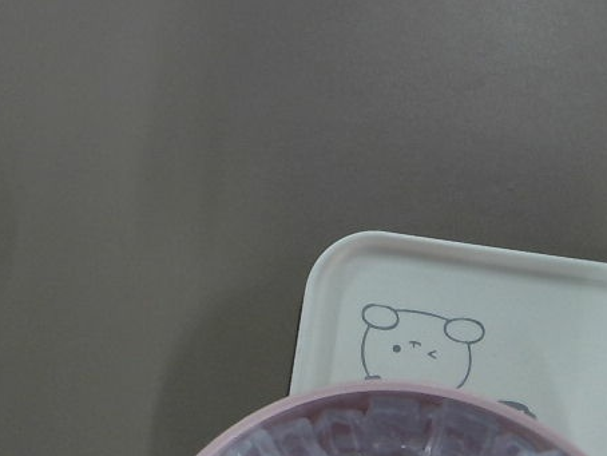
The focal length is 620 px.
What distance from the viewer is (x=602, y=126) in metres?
0.314

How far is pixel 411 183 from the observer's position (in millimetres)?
324

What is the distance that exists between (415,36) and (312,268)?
0.137 m

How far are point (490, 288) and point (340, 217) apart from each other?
0.271 ft

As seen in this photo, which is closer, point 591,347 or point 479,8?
point 591,347

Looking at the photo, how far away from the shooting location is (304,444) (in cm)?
24.9

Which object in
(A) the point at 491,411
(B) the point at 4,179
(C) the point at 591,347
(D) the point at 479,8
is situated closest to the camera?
(A) the point at 491,411

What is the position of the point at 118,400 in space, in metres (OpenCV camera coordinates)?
(-0.098, 0.091, 0.331)

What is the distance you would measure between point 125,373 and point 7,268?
0.301ft

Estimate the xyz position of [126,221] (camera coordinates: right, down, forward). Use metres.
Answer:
(-0.098, -0.004, 0.342)

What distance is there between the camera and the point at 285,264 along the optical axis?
32.7cm

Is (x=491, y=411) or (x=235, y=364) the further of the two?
(x=235, y=364)

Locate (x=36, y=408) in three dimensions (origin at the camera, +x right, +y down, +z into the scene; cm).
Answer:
(-14.3, 9.7, 33.6)

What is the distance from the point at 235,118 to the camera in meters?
0.340

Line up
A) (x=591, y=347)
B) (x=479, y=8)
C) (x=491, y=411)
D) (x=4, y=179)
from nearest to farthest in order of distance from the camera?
(x=491, y=411) < (x=591, y=347) < (x=479, y=8) < (x=4, y=179)

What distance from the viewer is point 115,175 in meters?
0.346

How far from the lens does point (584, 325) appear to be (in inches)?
11.95

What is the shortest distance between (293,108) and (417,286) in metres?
0.116

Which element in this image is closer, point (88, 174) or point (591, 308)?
point (591, 308)

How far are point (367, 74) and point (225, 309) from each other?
0.148 metres

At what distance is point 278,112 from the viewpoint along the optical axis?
33.7 centimetres

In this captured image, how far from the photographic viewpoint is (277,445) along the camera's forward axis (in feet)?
0.799

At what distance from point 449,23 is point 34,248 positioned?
262mm
